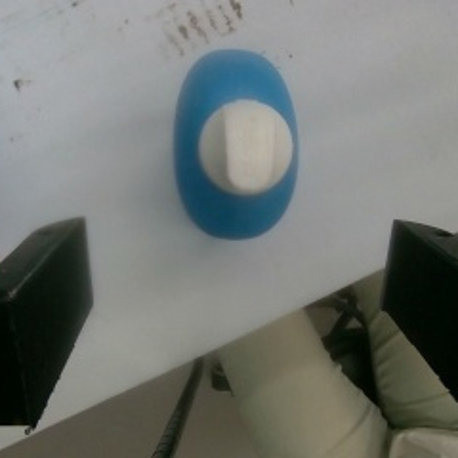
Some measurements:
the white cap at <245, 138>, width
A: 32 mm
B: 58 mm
A: 32 mm
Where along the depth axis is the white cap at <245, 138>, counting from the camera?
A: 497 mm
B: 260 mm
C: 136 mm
C: 136 mm
